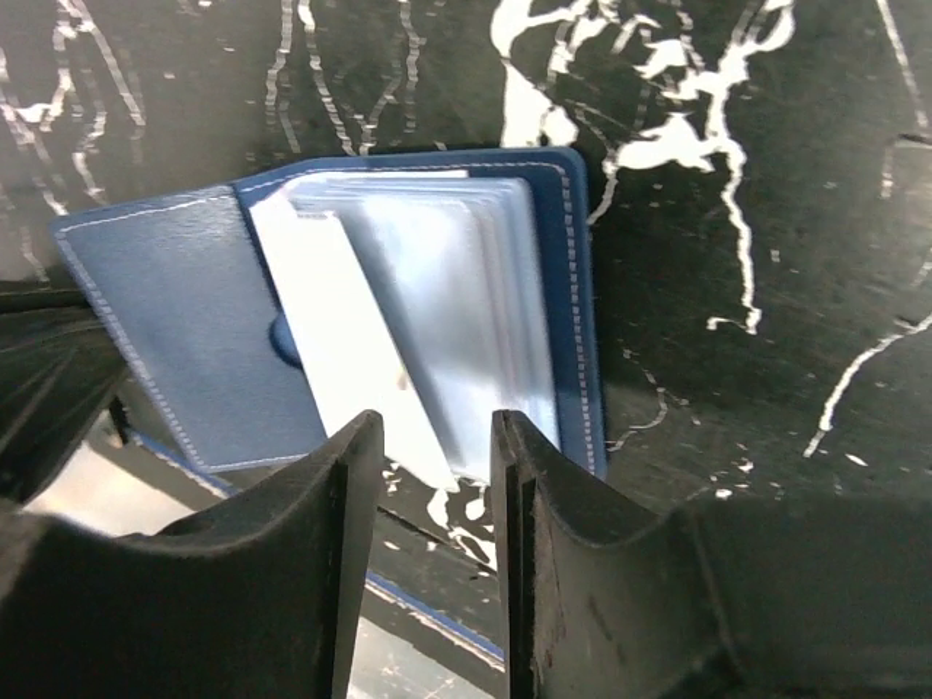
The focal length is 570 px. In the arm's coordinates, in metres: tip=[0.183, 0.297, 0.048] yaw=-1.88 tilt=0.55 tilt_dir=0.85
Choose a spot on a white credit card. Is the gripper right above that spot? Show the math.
White credit card: at (354, 367)
Spot straight below the gripper: (460, 390)
Offset right in the image: about -0.033 m
Offset up in the image: about -0.002 m
Image right, in the arm's axes = (cos(yaw), sin(yaw)) = (cos(-1.88), sin(-1.88)) = (-0.304, -0.953)
Image up, in the arm's axes = (-sin(yaw), cos(yaw)) = (0.953, -0.304)
Move = offset right * image right + offset up * image up = -0.033 * (-0.304, -0.953) + (-0.002) * (0.953, -0.304) = (0.008, 0.032) m
Target = tip + move = (0.183, 0.297) + (0.008, 0.032) = (0.191, 0.329) m
Length of the move = sqrt(0.008^2 + 0.032^2) = 0.033 m
Lined up (within 0.02 m)? 0.033 >= 0.02, so no
